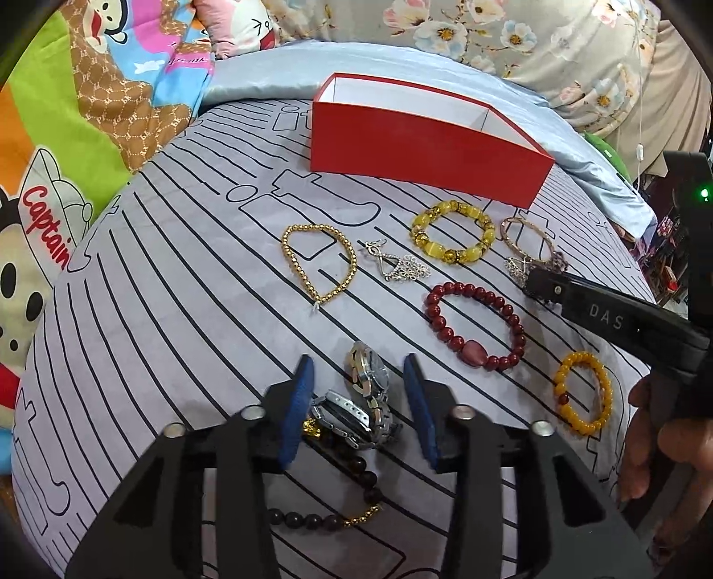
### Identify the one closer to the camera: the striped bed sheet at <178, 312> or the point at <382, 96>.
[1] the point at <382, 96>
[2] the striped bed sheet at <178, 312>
[2] the striped bed sheet at <178, 312>

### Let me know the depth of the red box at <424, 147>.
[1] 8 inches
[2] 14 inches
[1] 8 inches

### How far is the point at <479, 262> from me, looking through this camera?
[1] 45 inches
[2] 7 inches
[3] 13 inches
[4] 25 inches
[2] 7 inches

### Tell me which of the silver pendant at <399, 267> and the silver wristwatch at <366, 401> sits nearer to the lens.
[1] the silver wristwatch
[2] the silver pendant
[1] the silver wristwatch

